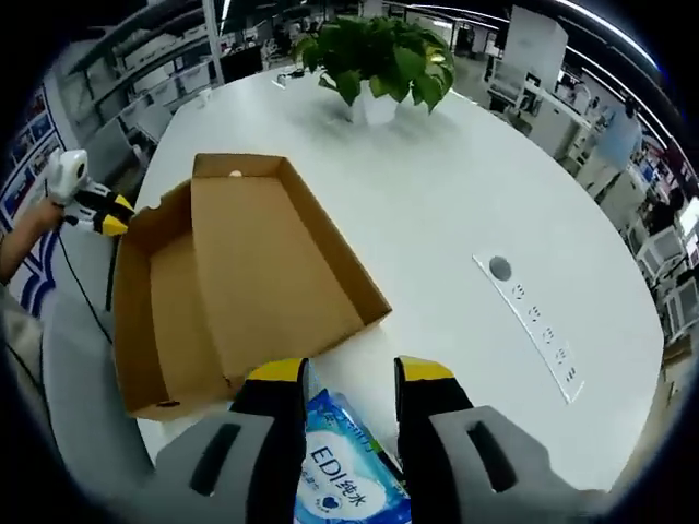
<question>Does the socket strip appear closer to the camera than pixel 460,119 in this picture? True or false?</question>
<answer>True</answer>
